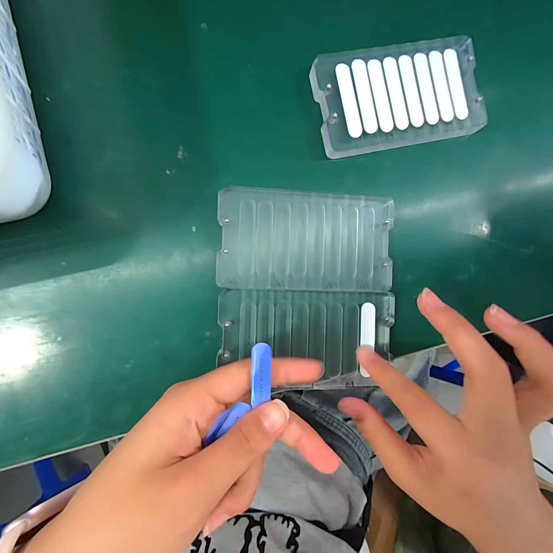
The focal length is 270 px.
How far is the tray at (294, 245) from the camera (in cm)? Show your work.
Edge pixels: (217, 220), (393, 225)
Physical size: about 12.5 cm
Size in pixels = sqrt((393 - 217)^2 + (225 - 220)^2) = 176 px
Distance = focal length * physical size / size in pixels = 270 * 12.5 / 176 = 19.2 cm
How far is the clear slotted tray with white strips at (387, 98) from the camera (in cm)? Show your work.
Edge pixels: (313, 98), (475, 68)
Physical size: about 12.2 cm
Size in pixels = sqrt((475 - 313)^2 + (98 - 68)^2) = 165 px
Distance = focal length * physical size / size in pixels = 270 * 12.2 / 165 = 20.0 cm
